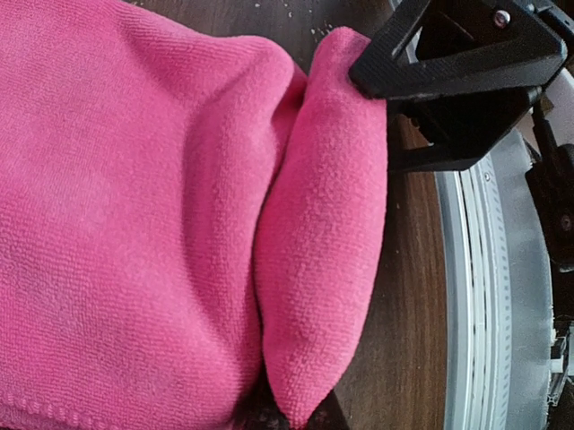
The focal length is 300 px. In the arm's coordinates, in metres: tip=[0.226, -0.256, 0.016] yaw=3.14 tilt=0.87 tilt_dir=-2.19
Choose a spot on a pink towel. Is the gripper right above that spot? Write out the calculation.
Pink towel: pixel (194, 187)
Going straight down, the gripper lands at: (274, 371)
Offset right in the image ≈ -0.037 m
Offset up in the image ≈ 0.062 m
Image right, in the arm's axes = (cos(yaw), sin(yaw)) = (cos(3.14), sin(3.14)) = (-1.000, 0.002)
Image up, in the arm's axes = (-sin(yaw), cos(yaw)) = (-0.002, -1.000)
Move = offset right * image right + offset up * image up = -0.037 * (-1.000, 0.002) + 0.062 * (-0.002, -1.000) = (0.037, -0.062) m
New position = tip + move = (0.226, -0.256) + (0.037, -0.062) = (0.263, -0.318) m
Length of the move = sqrt(0.037^2 + (-0.062)^2) = 0.072 m
Lined up (within 0.02 m)? 0.072 >= 0.02, so no
